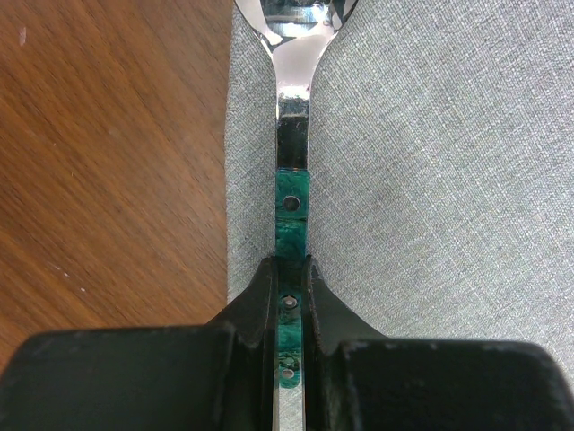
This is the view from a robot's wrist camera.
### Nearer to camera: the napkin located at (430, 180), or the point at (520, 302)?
The napkin located at (430, 180)

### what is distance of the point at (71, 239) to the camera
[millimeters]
Around 153 millimeters

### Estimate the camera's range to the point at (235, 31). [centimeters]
Around 11.9 centimeters

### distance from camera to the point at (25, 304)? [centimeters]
Around 16.7 centimeters

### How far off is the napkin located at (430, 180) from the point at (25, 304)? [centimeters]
Around 19.4 centimeters

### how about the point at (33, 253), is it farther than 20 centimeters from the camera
No

